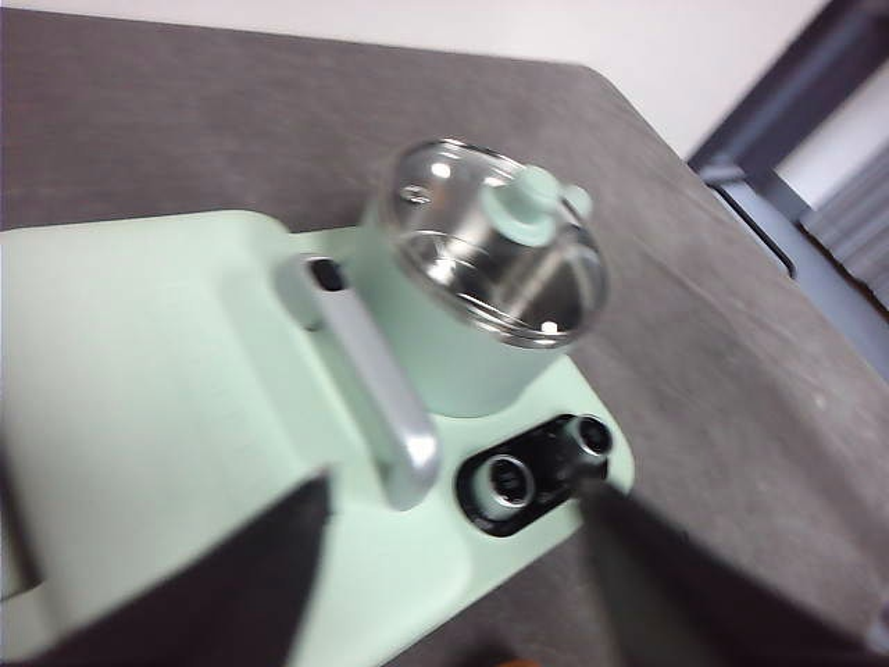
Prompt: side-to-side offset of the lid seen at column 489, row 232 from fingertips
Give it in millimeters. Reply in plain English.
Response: The side offset from the fingertips to the lid seen at column 489, row 232 works out to 19 mm right.

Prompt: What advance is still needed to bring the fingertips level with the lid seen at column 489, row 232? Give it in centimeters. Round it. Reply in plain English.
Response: The along-axis distance from the fingertips to the lid seen at column 489, row 232 works out to 26 cm.

